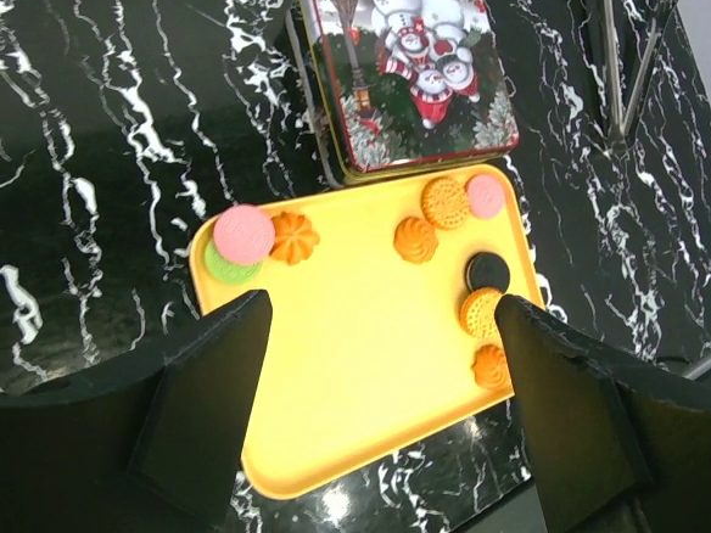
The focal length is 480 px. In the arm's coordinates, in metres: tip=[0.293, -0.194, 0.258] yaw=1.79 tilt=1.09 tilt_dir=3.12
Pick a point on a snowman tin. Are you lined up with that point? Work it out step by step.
Snowman tin: at (407, 95)
Where the gripper would land if it went straight down: (256, 319)
Gap right in the picture ≈ 0.097 m
Gap up in the picture ≈ 0.179 m
Picture right, in the arm's axes = (cos(yaw), sin(yaw)) = (cos(1.79), sin(1.79)) = (-0.217, 0.976)
Picture up, in the arm's axes = (-sin(yaw), cos(yaw)) = (-0.976, -0.217)
Move = gap right × picture right + gap up × picture up = 0.097 × (-0.217, 0.976) + 0.179 × (-0.976, -0.217) = (-0.196, 0.056) m
New position = tip + move = (0.293, -0.194) + (-0.196, 0.056) = (0.097, -0.138) m
Length of the move = √((-0.196)² + 0.056²) = 0.204 m
Lined up (within 0.02 m)? 0.204 ≥ 0.02, so no
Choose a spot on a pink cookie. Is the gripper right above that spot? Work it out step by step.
Pink cookie: at (245, 234)
Where the gripper would land if it went straight down: (256, 319)
Gap right in the picture ≈ -0.015 m
Gap up in the picture ≈ 0.062 m
Picture right, in the arm's axes = (cos(yaw), sin(yaw)) = (cos(1.79), sin(1.79)) = (-0.217, 0.976)
Picture up, in the arm's axes = (-sin(yaw), cos(yaw)) = (-0.976, -0.217)
Move = gap right × picture right + gap up × picture up = -0.015 × (-0.217, 0.976) + 0.062 × (-0.976, -0.217) = (-0.057, -0.028) m
New position = tip + move = (0.293, -0.194) + (-0.057, -0.028) = (0.236, -0.222) m
Length of the move = √((-0.057)² + (-0.028)²) = 0.064 m
Lined up (within 0.02 m)? 0.064 ≥ 0.02, so no
